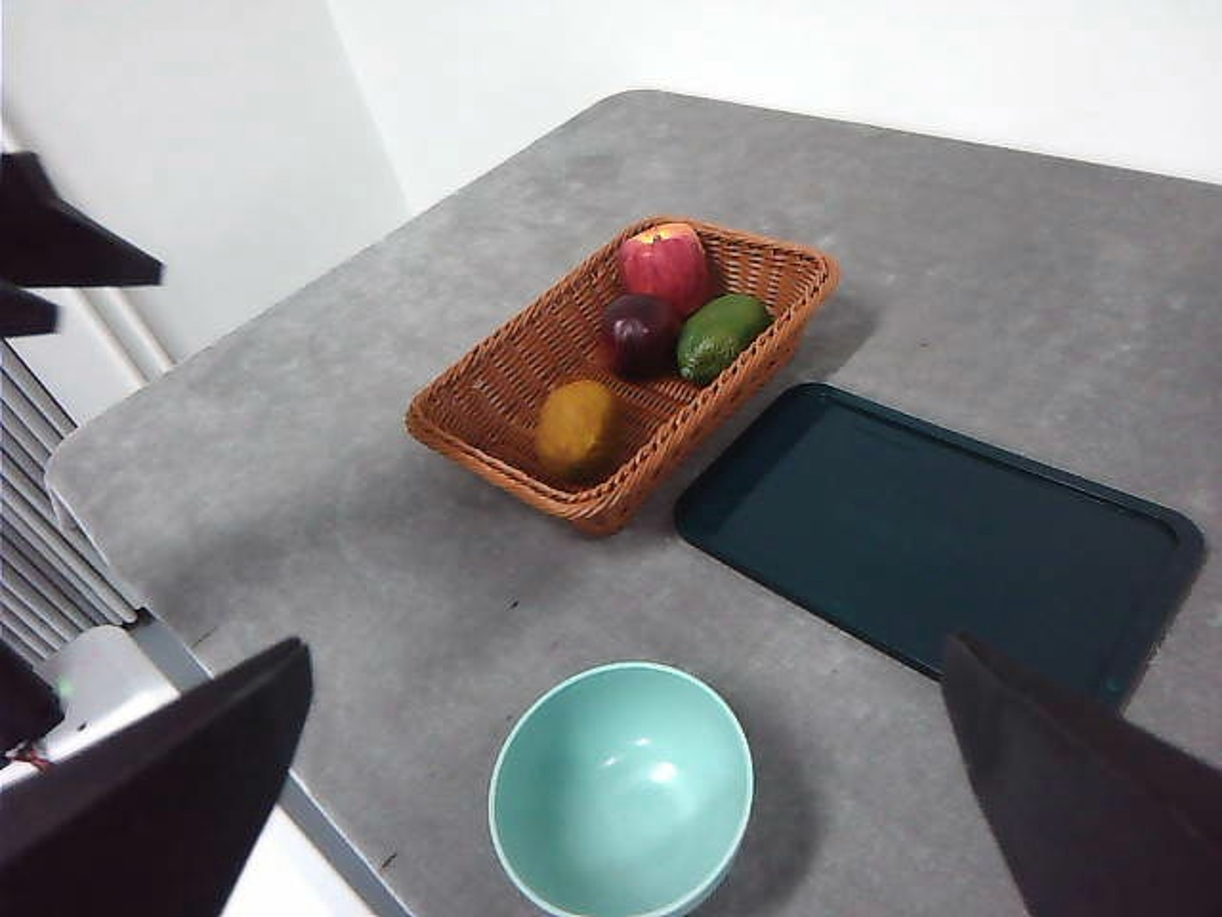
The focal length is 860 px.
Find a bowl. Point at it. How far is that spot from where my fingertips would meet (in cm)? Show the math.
Where the fingertips would meet: pixel (633, 662), depth ≈ 12.3 cm
Bowl: pixel (619, 795), depth ≈ 42.8 cm
Ahead = object depth - fingertip depth = 42.8 - 12.3 = 30.5 cm
Right of the fingertips ≈ -0.4 cm
Down from the fingertips ≈ 13.9 cm
Straight-line distance = sqrt(ahead^2 + right^2 + down^2) = sqrt(30.5^2 + (-0.4)^2 + 13.9^2) = 33.5 cm
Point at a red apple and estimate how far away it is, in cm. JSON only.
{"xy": [663, 262], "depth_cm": 64.3}
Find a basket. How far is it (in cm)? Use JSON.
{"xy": [497, 411], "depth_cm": 64.1}
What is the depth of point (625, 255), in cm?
66.5
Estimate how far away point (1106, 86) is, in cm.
71.5
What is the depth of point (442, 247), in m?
0.88
